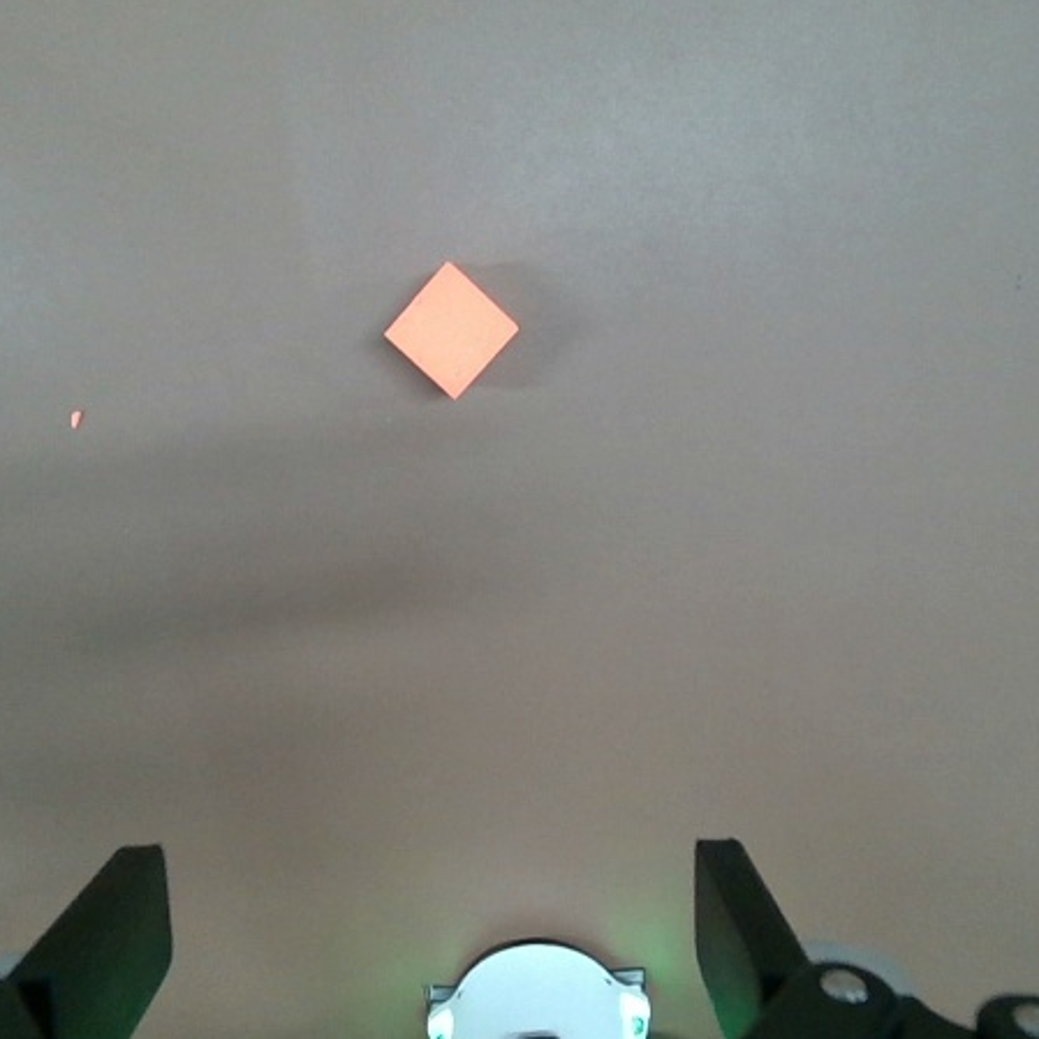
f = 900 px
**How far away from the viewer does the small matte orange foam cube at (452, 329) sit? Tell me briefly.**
550 mm or so.

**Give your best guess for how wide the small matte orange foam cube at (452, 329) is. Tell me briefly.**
About 61 mm, judging by the image.

